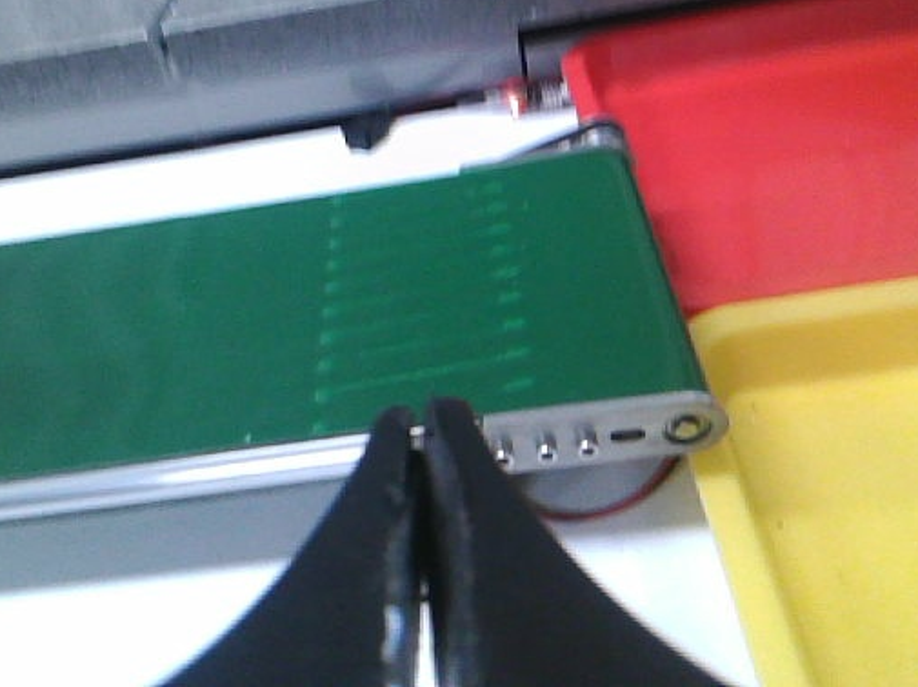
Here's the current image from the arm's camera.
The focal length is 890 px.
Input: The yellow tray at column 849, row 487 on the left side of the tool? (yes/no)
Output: No.
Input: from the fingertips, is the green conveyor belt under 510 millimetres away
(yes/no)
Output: Yes.
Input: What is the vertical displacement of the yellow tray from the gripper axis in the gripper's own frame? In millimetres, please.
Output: Approximately 136 millimetres down.
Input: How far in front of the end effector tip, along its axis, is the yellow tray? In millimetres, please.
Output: It's 183 millimetres.
